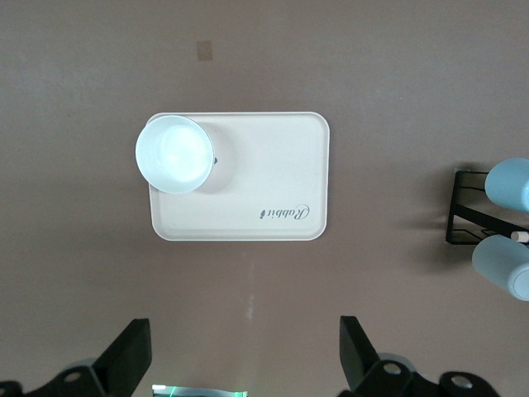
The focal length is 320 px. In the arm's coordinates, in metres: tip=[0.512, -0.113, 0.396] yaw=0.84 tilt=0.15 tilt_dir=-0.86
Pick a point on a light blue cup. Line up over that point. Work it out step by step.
Light blue cup: pixel (507, 179)
Spot straight below the gripper: (265, 184)
Gap right in the picture ~ 0.337 m
Gap up in the picture ~ 0.019 m
Picture right, in the arm's axes = (cos(yaw), sin(yaw)) = (cos(0.84), sin(0.84)) = (0.667, 0.745)
Picture up, in the arm's axes = (-sin(yaw), cos(yaw)) = (-0.745, 0.667)
Move = gap right * picture right + gap up * picture up = 0.337 * (0.667, 0.745) + 0.019 * (-0.745, 0.667) = (0.211, 0.264) m
Target = tip + move = (0.512, -0.113) + (0.211, 0.264) = (0.723, 0.151) m
Length of the move = sqrt(0.211**2 + 0.264**2) = 0.338 m
Lined up before the move (within 0.02 m)? 0.338 >= 0.02, so no
